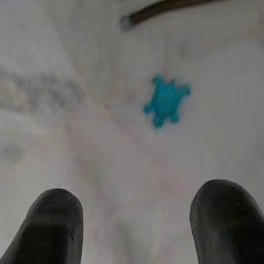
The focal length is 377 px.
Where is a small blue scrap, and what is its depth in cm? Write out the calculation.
Position in the image: (167, 101)
Opposite edges: (157, 127), (173, 79)
Span in the image = sqrt((173 - 157)^2 + (127 - 79)^2) = 51 px
True span: about 9.5 cm
Depth = focal length * true span / span in the image = 377 * 9.5 / 51 = 70.2 cm
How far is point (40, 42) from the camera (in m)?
0.724
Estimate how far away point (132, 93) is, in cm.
69.3
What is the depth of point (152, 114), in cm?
68.5
